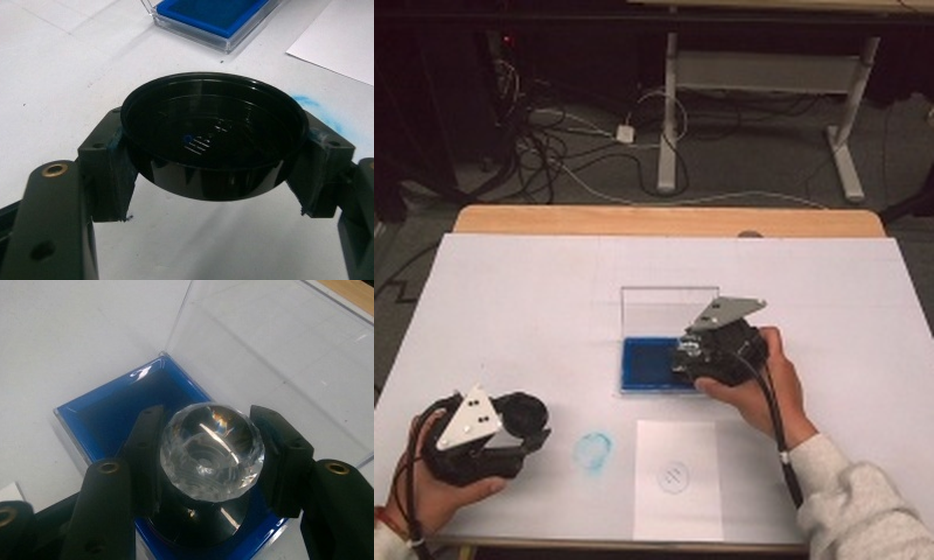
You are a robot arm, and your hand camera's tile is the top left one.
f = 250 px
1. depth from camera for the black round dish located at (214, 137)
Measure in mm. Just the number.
111
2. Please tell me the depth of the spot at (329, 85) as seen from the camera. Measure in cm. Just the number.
17.8
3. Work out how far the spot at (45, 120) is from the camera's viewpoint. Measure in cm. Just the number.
20.0
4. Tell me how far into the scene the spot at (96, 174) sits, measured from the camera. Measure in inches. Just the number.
3.1
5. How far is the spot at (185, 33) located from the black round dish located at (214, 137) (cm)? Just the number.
15.3
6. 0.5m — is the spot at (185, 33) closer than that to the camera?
yes
